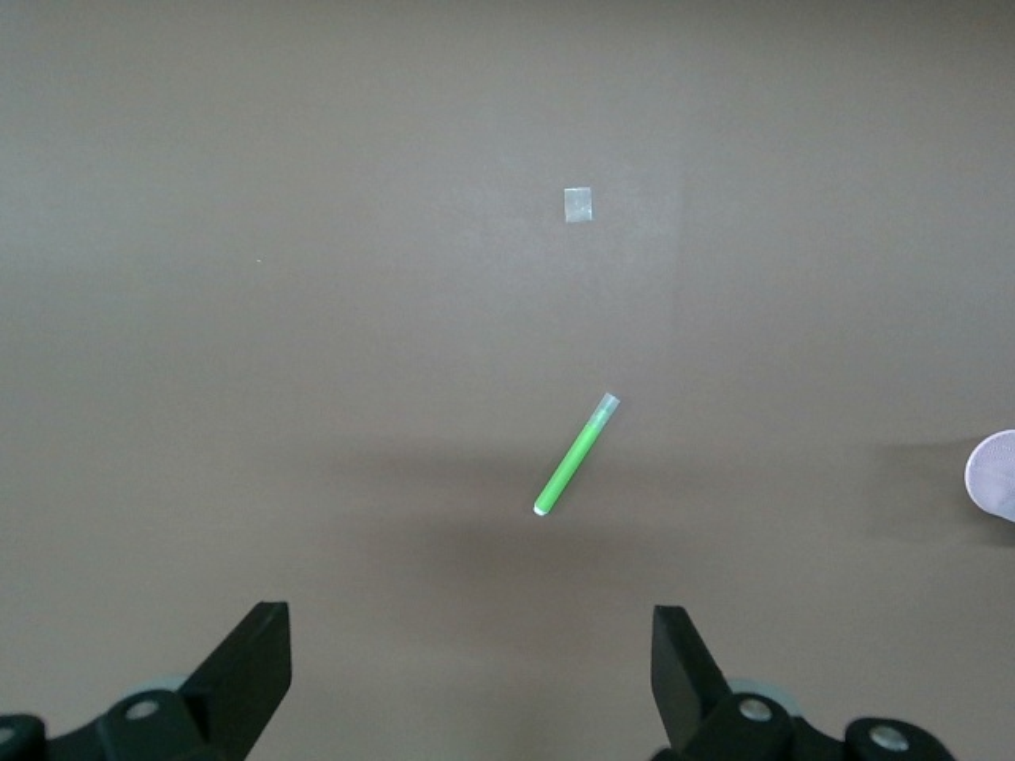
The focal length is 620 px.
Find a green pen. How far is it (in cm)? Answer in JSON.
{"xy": [547, 498], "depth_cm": 57.3}
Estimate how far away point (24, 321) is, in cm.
59.7
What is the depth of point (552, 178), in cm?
55.2
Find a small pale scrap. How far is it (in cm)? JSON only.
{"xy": [576, 197], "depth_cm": 55.3}
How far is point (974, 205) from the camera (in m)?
0.53
